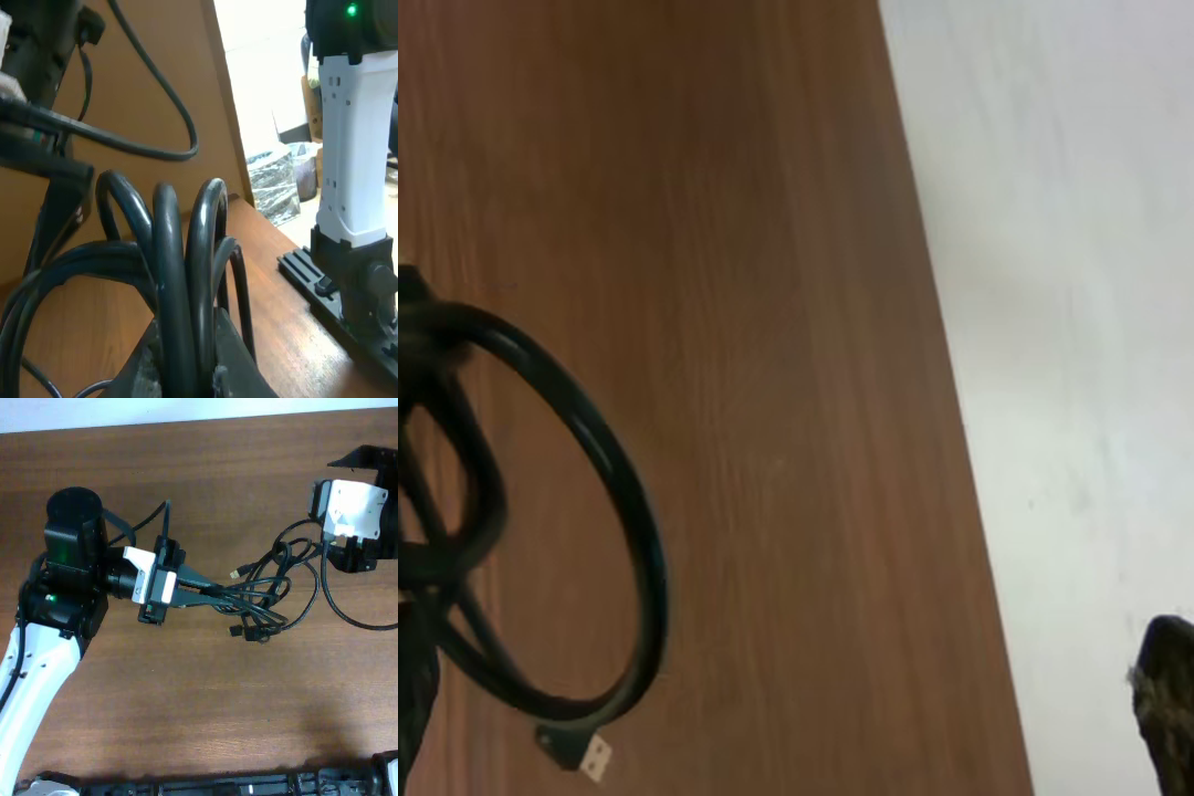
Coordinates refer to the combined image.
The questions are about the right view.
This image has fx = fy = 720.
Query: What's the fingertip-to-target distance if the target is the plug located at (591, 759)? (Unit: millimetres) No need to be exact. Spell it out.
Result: three hundred sixty-one millimetres
